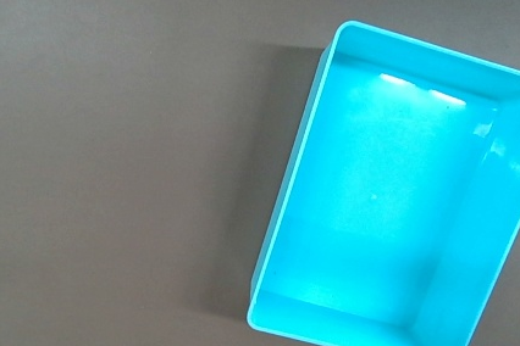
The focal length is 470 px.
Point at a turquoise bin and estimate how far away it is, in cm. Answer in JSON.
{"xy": [425, 144], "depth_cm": 55.5}
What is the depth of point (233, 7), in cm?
52.4
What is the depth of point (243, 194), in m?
0.572
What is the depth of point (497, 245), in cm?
47.9
